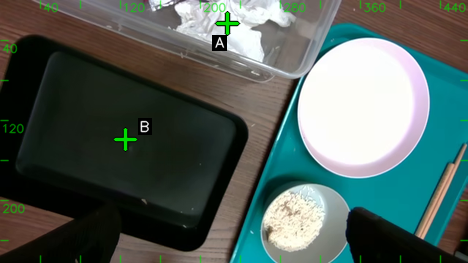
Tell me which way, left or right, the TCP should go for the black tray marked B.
left
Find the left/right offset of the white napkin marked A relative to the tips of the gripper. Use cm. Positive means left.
0.8
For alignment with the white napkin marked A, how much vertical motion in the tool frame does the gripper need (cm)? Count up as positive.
6.5
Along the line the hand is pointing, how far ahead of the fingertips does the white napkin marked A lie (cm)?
22.5
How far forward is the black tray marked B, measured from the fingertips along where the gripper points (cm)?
20.3
